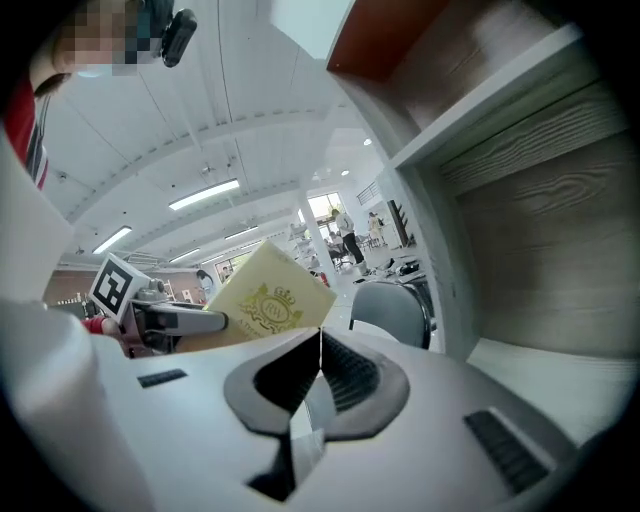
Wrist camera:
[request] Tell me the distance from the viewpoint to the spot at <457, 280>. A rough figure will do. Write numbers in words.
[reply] sixteen centimetres
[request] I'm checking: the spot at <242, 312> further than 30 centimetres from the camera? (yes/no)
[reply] no
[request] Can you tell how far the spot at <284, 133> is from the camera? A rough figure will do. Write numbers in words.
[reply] one hundred ninety-two centimetres
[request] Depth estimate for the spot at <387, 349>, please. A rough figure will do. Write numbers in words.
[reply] six centimetres
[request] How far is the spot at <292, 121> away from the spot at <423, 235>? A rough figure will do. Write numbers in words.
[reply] two hundred twenty-six centimetres
